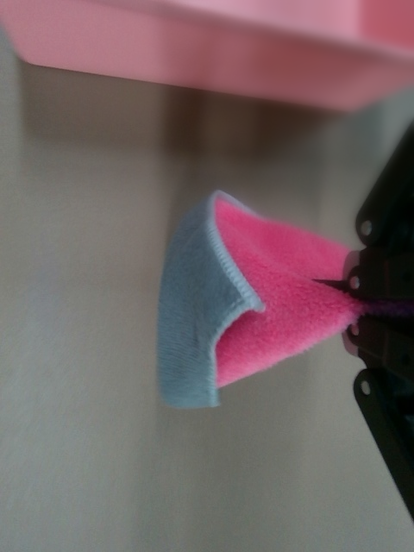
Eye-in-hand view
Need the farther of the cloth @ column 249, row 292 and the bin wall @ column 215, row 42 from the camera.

The bin wall.

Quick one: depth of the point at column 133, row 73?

25.3 centimeters.

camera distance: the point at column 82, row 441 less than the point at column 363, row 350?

No.

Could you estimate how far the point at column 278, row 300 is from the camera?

14.2 centimeters.

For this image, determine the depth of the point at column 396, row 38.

29.1 centimeters.

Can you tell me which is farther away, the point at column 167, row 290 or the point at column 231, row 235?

The point at column 167, row 290.

